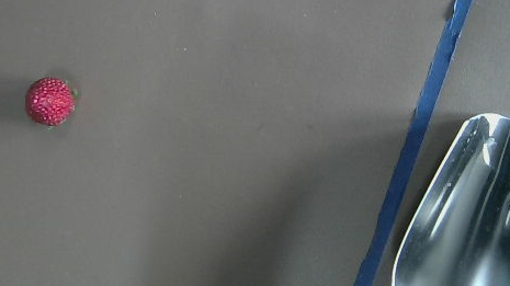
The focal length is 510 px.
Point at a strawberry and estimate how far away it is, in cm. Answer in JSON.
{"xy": [49, 95], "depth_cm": 32.7}
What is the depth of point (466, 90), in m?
0.310
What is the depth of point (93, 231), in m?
0.342
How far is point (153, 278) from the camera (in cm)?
33.3
